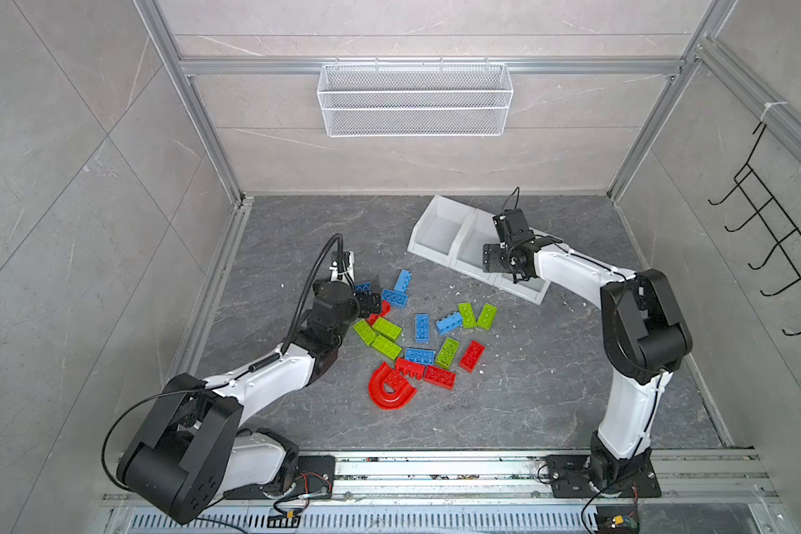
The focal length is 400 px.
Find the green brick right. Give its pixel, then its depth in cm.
(445, 358), 88.2 cm
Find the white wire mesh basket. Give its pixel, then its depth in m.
(476, 105), 0.899 m
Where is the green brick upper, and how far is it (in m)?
(390, 329), 0.929 m
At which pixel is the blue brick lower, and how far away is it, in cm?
(424, 356), 88.6 cm
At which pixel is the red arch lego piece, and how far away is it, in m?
(403, 390), 0.848 m
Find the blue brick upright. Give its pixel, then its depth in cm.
(402, 284), 99.2 cm
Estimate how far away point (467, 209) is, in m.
1.10
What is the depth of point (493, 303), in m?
0.99
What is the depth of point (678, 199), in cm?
99.9
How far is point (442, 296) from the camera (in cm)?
100.7
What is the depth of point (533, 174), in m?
1.22
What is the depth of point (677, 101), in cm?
99.6
